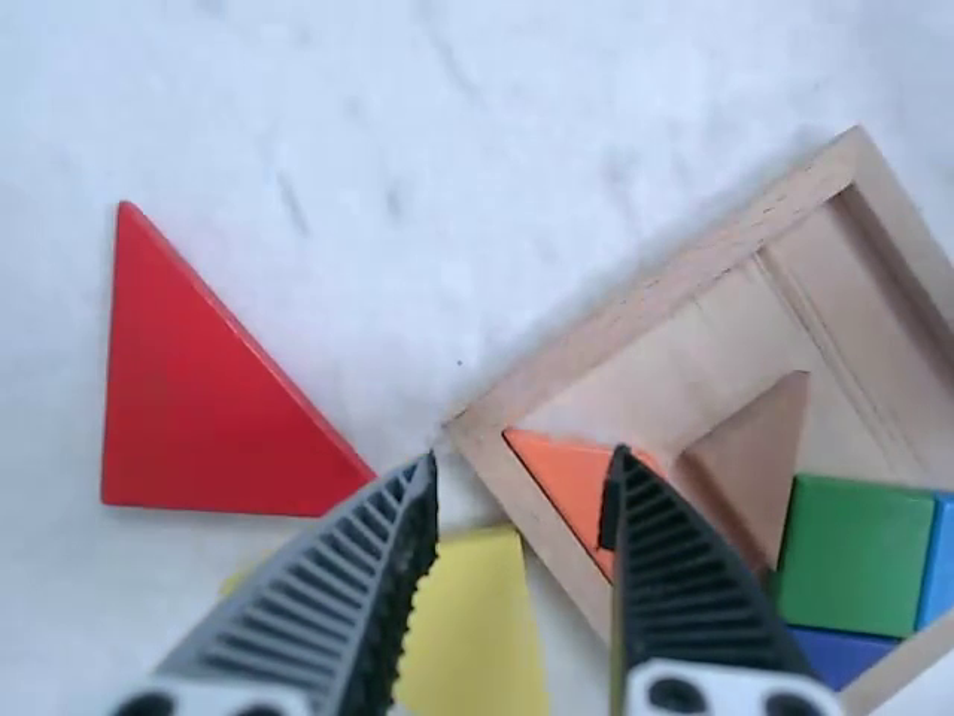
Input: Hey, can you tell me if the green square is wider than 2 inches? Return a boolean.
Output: false
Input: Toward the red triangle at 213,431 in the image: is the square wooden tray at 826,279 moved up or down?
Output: down
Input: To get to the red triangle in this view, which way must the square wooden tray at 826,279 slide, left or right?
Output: left
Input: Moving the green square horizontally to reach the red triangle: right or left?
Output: left
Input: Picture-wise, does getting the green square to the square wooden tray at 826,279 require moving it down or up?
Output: up
